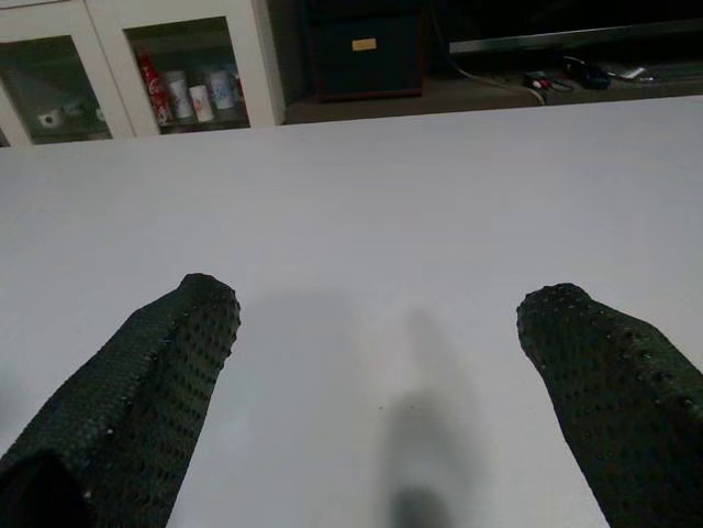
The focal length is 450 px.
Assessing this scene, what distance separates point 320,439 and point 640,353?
0.122m

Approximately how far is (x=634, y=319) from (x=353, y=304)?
0.159 meters

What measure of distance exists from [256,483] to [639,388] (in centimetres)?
12.7

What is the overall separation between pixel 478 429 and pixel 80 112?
125.2cm

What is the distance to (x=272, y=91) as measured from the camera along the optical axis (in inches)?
37.15

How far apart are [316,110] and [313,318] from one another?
81.6 cm

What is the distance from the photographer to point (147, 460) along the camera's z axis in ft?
0.213

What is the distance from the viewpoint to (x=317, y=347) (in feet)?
0.665

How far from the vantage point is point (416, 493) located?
0.142m

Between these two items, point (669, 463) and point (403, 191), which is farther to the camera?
point (403, 191)

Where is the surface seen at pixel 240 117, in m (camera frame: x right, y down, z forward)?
(-0.258, -0.326, 1.013)

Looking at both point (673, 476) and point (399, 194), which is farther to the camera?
point (399, 194)

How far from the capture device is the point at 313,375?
0.188 m

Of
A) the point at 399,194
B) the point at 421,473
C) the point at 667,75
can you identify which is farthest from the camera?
the point at 667,75

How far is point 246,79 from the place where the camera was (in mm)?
925

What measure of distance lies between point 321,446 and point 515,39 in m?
1.019

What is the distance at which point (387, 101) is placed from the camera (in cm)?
93.1

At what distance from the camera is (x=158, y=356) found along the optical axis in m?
0.068

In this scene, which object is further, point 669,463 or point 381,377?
point 381,377

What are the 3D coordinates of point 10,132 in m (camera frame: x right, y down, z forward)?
(-0.818, -0.303, 1.051)

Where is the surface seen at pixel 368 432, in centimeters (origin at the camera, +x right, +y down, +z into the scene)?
(0.6, 6.4, 16.2)

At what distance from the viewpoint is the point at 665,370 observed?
64 mm

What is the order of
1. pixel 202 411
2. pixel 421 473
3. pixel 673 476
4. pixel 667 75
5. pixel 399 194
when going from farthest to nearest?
pixel 667 75 → pixel 399 194 → pixel 421 473 → pixel 202 411 → pixel 673 476
